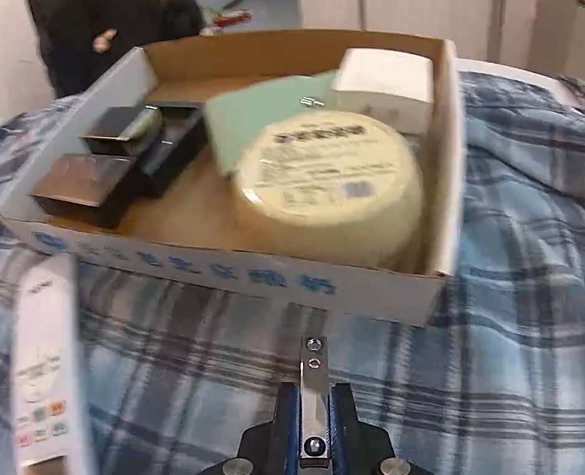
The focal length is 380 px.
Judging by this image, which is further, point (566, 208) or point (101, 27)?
point (101, 27)

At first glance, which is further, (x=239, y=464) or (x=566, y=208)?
(x=566, y=208)

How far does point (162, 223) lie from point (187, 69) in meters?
0.157

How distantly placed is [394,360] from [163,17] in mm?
1408

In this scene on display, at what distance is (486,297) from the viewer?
0.464 feet

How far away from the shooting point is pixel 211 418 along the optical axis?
129 mm

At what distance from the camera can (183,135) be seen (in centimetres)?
21.1

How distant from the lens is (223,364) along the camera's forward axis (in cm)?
14.3

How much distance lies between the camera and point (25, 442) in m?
0.111

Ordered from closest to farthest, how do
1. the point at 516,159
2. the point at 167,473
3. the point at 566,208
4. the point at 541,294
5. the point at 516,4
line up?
the point at 167,473 → the point at 541,294 → the point at 566,208 → the point at 516,159 → the point at 516,4

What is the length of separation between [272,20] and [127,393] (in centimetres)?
309.3

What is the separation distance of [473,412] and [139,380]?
0.434ft

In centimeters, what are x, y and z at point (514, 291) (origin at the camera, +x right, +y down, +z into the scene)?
(9.6, 2.0, 14.5)

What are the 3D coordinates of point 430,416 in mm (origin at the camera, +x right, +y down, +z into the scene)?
(49, 62, 117)

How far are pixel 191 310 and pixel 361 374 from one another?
7.8cm

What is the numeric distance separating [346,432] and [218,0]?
369.3 centimetres

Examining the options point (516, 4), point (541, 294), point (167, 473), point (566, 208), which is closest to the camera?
point (167, 473)

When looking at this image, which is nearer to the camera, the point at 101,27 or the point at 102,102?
the point at 102,102

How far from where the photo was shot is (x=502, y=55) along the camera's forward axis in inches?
49.04

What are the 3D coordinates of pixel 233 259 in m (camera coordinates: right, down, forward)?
(-0.021, 0.008, 0.133)

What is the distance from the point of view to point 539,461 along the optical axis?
9.4 cm

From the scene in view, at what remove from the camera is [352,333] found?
0.471 ft

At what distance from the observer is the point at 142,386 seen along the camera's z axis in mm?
141
